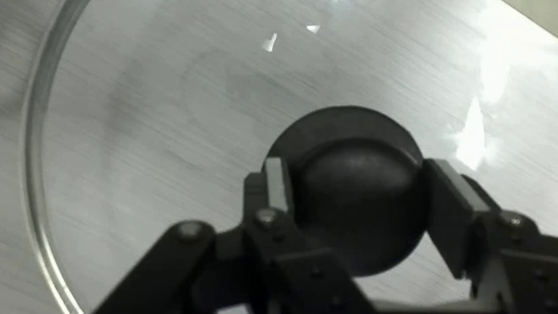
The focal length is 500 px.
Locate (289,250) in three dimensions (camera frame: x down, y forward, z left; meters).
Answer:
(0.021, 0.113, -0.002)

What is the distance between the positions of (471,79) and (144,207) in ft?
0.786

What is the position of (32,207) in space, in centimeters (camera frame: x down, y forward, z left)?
(2.1, 20.2, 10.1)

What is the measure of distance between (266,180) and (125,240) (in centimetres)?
22.1

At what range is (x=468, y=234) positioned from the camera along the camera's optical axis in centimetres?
13.5

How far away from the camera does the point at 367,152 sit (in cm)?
15.4

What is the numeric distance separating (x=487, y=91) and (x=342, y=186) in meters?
0.235

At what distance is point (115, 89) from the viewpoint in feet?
1.040

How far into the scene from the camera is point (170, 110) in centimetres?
32.4

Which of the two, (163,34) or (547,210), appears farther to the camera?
(547,210)

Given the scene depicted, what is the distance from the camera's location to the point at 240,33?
12.46 inches

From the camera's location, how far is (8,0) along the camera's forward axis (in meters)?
0.297

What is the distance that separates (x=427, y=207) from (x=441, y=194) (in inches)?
0.43

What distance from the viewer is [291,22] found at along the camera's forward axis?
12.55 inches

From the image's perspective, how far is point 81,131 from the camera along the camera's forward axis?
321 millimetres

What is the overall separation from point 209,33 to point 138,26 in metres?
0.044

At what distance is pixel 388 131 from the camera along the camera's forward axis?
16.2 centimetres

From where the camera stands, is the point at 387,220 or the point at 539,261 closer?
the point at 539,261

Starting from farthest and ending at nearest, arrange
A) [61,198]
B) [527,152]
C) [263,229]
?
1. [527,152]
2. [61,198]
3. [263,229]

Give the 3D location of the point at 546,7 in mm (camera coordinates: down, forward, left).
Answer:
(-101, 336, -179)

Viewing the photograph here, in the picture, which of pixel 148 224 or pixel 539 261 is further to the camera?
pixel 148 224

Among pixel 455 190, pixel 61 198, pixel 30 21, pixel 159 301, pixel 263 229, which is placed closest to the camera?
pixel 159 301

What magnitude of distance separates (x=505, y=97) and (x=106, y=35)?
0.270 metres
